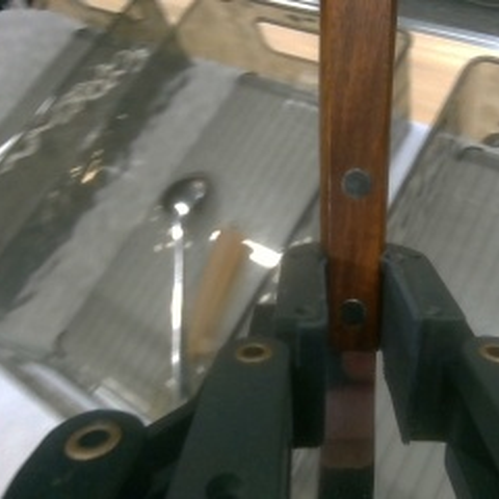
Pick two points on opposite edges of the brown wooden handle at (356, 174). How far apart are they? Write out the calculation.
Actual span ≈ 1.1 cm
Edge pixels: (320, 173), (387, 176)
Span in the image = sqrt((387 - 320)^2 + (176 - 173)^2) = 67 px
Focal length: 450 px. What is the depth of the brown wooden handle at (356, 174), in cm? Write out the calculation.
Depth = focal length * actual span / span in the image = 450 * 1.1 / 67 = 7.4 cm
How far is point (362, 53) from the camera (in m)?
0.07
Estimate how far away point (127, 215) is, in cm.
32.1
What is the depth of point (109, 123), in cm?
33.8
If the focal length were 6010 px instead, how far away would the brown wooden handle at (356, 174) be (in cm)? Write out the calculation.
Depth = focal length * actual span / span in the image = 6010 * 1.1 / 67 = 98.7 cm
